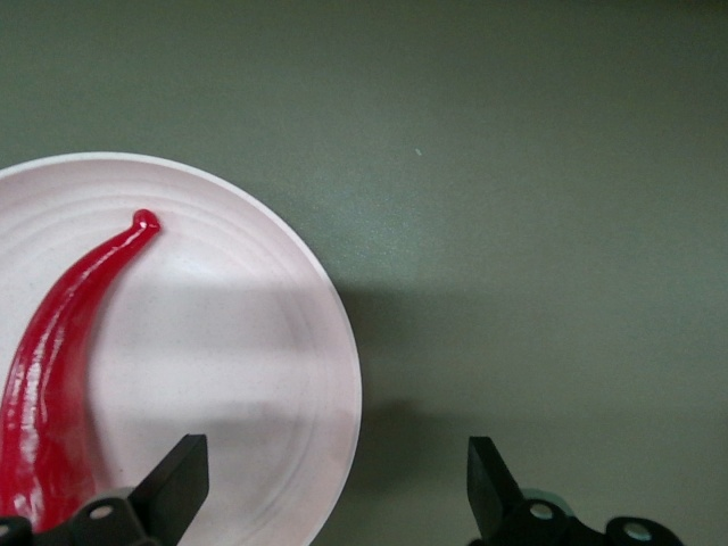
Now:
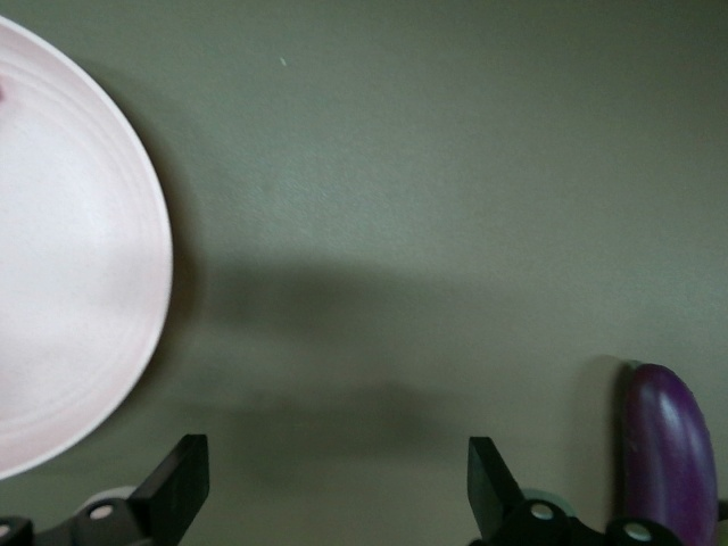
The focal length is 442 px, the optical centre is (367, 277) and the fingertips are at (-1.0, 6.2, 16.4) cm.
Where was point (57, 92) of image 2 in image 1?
[216, 219]
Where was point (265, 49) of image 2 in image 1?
[401, 145]
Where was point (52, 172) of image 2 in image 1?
[216, 294]
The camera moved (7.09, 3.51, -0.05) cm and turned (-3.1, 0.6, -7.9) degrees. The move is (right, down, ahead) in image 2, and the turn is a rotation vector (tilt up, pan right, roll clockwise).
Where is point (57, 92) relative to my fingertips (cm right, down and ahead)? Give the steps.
Same point in image 1: (216, 219)
Lens distortion: small
Without the rotation = (216, 219) rotated by (3.1, -0.6, 7.9) degrees = (221, 173)
Shift in x = 221 - 57 = 164 px
Pixels from centre = 221 - 367 = -146 px
Depth = (focal length · move right - pixels from centre · move ahead) / shift = (442 · 7.09 - (-146) · (-0.05)) / 164 = (3133.78 - 7.3) / 164 = 3126.48 / 164 = 19.1 cm
Right of the camera ≈ -13.6 cm
Down from the camera ≈ -8.1 cm
From the fingertips = (right, down, depth) - fingertips = (-13.6, -8.1, 19.1) - (-1.0, 6.2, 16.4) = (-12.6, -14.3, 2.7) cm
Between the fingers? no
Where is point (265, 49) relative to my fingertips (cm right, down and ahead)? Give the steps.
Same point in image 1: (401, 145)
Lens distortion: small
Without the rotation = (401, 145) rotated by (3.1, -0.6, 7.9) degrees = (417, 124)
Shift in x = 417 - 265 = 152 px
Pixels from centre = 417 - 367 = 50 px
Depth = (focal length · move right - pixels from centre · move ahead) / shift = (442 · 7.09 - 50 · (-0.05)) / 152 = (3133.78 - (-2.5)) / 152 = 3136.28 / 152 = 20.6 cm
Right of the camera = (x - centre x) · depth / focal length = (265 - 367) · 20.6 / 442 = -4.8 cm
Down from the camera = (y - centre y) · depth / focal length = (49 - 277) · 20.6 / 442 = -10.6 cm
From the fingertips = (right, down, depth) - fingertips = (-4.8, -10.6, 20.6) - (-1.0, 6.2, 16.4) = (-3.8, -16.8, 4.2) cm
Between the fingers? no
